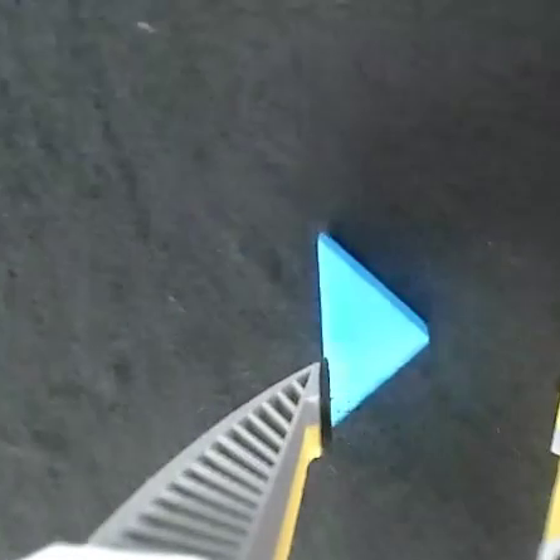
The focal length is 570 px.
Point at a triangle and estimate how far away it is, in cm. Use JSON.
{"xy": [364, 329], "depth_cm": 11.8}
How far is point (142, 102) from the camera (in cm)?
10.9
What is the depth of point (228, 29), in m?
0.10
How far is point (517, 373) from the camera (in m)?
0.14
